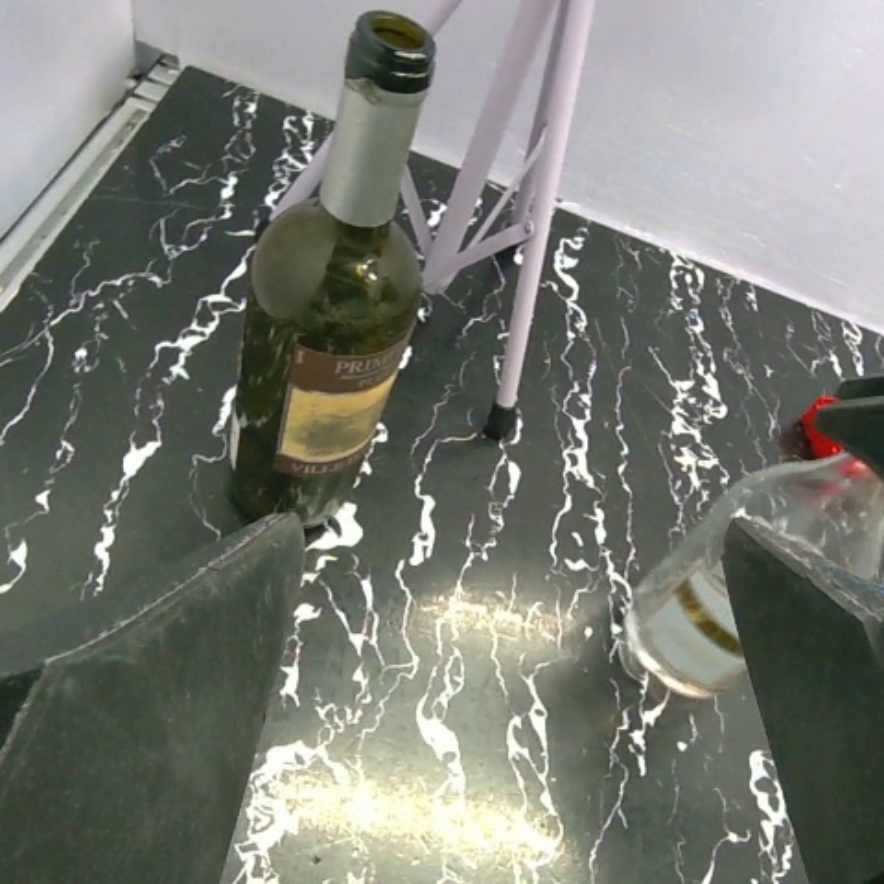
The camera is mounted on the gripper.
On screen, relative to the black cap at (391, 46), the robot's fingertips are lower.
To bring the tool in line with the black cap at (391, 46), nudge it left.
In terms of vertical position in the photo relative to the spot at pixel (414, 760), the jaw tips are further up.
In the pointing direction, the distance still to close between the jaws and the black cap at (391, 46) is 0.16 meters.
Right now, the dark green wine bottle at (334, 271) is 0.18 meters from the gripper tips.
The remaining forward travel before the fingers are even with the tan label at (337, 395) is 0.15 meters.
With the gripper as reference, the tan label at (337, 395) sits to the left.
